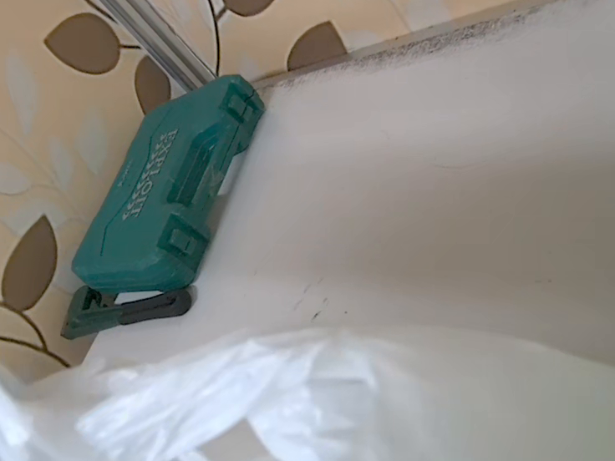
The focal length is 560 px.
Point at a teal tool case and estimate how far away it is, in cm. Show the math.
Location: (145, 243)
Opposite edges: (113, 324), (207, 84)
Size in pixels = √((207 − 113)² + (324 − 84)²) = 258 px
Actual size ≈ 28.2 cm
Distance from the camera = focal length × actual size ÷ size in pixels = 560 × 28.2 ÷ 258 = 61.2 cm
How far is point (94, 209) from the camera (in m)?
0.731
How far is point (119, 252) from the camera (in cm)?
60.2
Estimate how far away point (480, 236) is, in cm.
36.6
